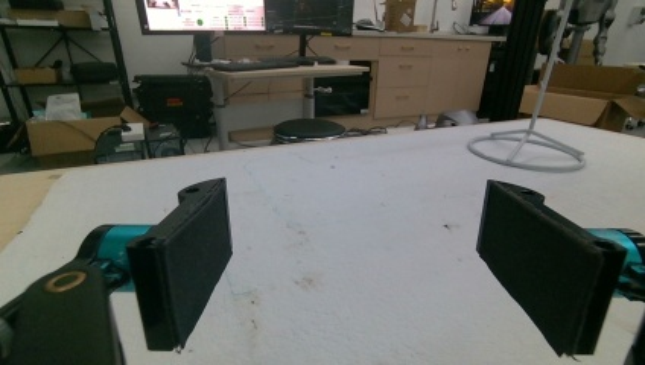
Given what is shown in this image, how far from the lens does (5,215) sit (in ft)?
0.905

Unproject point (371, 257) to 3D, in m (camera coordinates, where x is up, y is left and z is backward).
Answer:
(-0.051, -0.034, -0.226)

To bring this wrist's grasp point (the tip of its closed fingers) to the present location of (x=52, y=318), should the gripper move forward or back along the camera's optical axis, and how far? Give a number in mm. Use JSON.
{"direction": "back", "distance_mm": 65}

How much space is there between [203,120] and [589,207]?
230.2cm

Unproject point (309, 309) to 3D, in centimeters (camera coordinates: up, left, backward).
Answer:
(-7.0, 0.7, -18.2)

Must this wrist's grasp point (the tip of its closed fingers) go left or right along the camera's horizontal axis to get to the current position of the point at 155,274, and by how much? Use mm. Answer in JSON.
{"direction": "left", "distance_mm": 42}

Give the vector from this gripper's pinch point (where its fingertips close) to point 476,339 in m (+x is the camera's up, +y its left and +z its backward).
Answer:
(-0.072, -0.068, -0.051)

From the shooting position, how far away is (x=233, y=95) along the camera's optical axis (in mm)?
2281

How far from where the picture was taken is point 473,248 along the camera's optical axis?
0.773 ft

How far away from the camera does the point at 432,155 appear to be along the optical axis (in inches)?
16.86

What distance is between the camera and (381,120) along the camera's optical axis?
8.021ft

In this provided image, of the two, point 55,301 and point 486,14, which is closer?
point 55,301

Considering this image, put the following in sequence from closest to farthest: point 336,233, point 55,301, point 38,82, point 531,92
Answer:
point 55,301 < point 336,233 < point 531,92 < point 38,82

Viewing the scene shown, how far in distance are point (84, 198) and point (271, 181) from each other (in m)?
0.171

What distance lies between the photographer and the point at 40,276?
0.665 ft

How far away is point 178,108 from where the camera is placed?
2.237 m

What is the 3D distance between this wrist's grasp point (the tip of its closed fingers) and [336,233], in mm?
143

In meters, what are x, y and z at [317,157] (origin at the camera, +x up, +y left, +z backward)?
(0.031, 0.007, -0.412)

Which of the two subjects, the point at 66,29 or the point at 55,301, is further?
the point at 66,29

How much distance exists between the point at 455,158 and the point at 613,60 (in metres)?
3.591

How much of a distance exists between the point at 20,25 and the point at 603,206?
10.421 ft

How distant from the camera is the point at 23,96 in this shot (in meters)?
2.270

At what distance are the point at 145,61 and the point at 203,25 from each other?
135.4cm

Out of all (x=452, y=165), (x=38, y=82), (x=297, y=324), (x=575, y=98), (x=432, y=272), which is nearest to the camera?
(x=297, y=324)

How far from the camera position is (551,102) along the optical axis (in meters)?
1.506

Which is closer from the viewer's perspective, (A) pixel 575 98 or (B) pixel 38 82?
(A) pixel 575 98

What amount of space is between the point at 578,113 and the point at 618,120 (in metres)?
0.149
